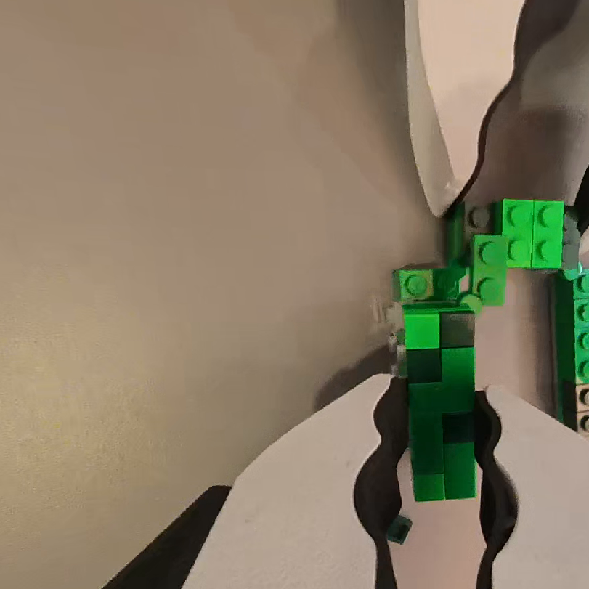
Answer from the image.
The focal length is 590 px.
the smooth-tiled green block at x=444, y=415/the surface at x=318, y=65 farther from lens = The surface at x=318, y=65
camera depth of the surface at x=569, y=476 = 8.4 cm
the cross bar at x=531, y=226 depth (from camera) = 14.3 cm
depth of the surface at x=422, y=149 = 15.1 cm
